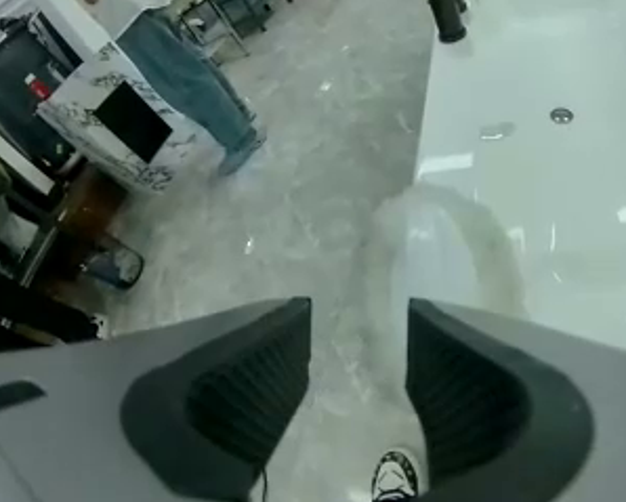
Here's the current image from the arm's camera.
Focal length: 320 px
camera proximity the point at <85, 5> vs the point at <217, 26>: point at <85, 5>
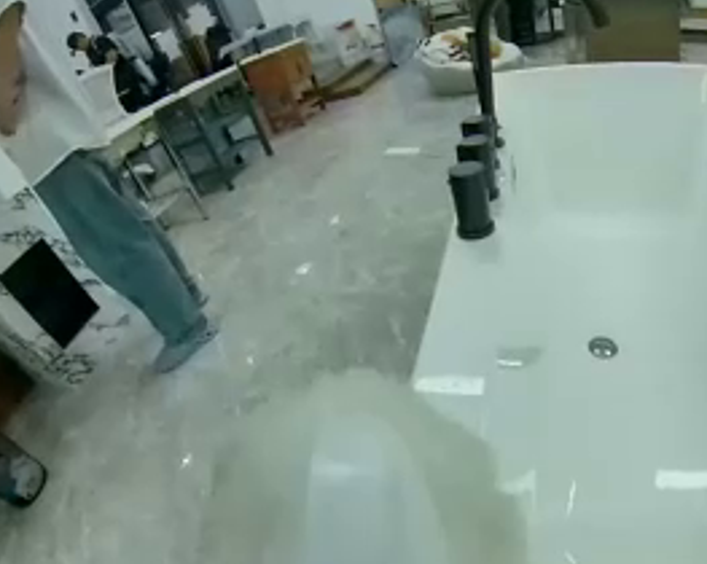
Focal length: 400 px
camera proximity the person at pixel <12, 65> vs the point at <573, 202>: person at pixel <12, 65>
